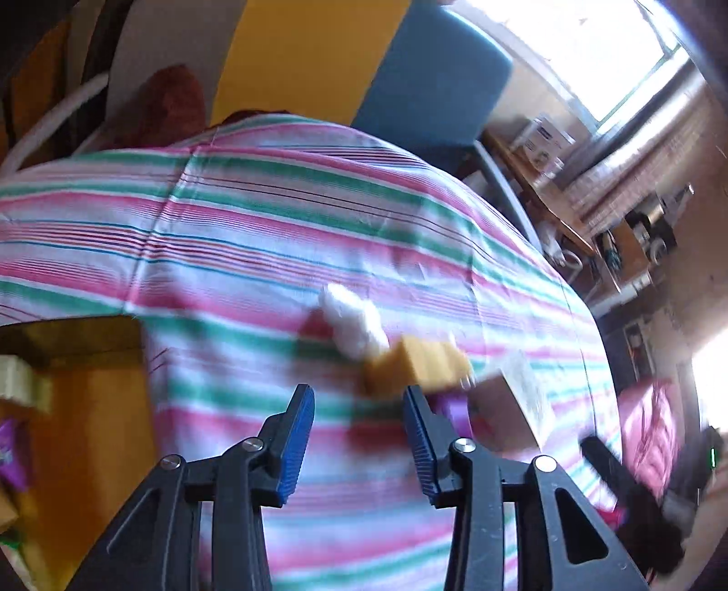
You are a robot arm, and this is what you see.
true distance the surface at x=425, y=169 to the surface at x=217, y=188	23.7 centimeters
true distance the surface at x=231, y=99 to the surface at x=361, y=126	35.8 centimeters
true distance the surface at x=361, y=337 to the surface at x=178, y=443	15.0 centimeters
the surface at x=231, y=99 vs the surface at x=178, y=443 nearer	the surface at x=178, y=443
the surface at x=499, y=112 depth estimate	82.3 centimeters
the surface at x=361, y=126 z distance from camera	62.7 centimeters
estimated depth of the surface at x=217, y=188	23.1 centimeters
